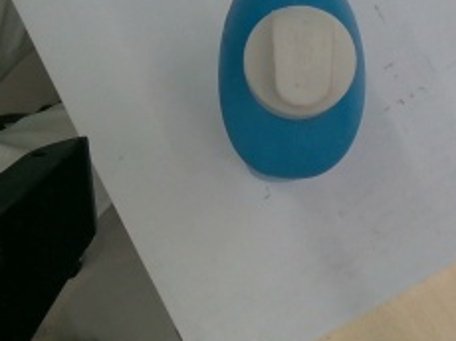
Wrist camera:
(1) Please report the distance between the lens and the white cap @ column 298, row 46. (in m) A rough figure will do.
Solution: Roughly 0.12 m from the viewpoint.
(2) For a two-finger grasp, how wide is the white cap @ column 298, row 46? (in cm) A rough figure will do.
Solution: I'd say 3 cm.
